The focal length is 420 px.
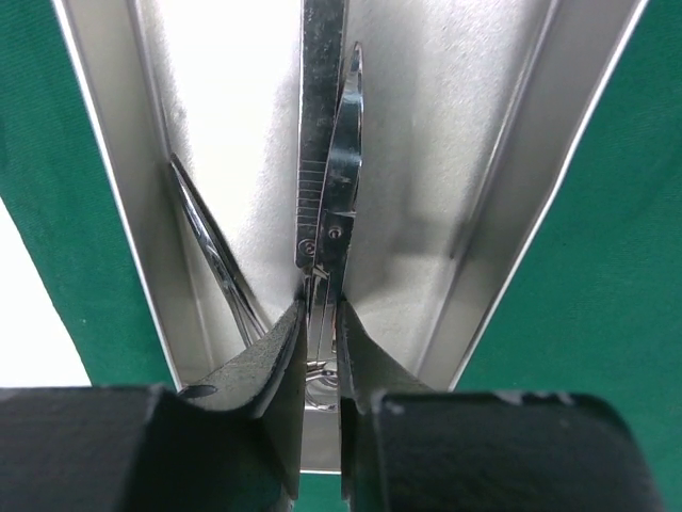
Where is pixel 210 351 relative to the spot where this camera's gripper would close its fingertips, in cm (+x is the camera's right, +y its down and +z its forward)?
(-4.6, 1.9, 1.8)

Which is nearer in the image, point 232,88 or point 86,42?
point 86,42

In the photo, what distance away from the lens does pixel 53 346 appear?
0.17m

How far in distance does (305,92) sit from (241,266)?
0.203ft

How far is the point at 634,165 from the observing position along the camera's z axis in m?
0.11

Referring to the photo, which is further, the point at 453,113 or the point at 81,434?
the point at 453,113

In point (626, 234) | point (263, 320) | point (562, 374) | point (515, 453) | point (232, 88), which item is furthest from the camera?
point (562, 374)

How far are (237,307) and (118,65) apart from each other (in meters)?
0.08

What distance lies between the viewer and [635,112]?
3.94 inches

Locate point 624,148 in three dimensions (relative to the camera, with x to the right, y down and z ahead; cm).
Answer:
(7.4, -2.9, 10.7)

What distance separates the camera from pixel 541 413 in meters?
0.03

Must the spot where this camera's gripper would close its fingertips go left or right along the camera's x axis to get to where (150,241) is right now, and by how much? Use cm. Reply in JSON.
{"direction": "left", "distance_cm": 4.3}

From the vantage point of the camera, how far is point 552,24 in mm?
87

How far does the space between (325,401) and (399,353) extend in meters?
0.05

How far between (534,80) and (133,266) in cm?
12.3

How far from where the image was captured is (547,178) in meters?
0.09

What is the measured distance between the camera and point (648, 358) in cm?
16.8

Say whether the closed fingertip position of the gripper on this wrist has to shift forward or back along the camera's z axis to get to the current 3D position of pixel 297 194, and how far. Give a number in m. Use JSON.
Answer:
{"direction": "back", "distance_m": 0.037}

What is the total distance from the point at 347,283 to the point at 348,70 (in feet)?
0.23

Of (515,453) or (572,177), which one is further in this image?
(572,177)

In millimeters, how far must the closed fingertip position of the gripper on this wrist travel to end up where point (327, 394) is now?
55

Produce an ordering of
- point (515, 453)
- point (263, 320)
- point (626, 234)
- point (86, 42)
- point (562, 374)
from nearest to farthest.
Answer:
point (515, 453) → point (86, 42) → point (626, 234) → point (263, 320) → point (562, 374)

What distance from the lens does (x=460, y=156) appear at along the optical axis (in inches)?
4.28

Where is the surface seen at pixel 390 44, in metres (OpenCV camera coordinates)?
(0.011, -0.047, 0.091)

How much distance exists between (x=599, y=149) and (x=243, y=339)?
0.13 m

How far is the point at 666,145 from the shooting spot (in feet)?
0.35

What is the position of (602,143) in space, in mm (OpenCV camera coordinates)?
(67, -30, 106)
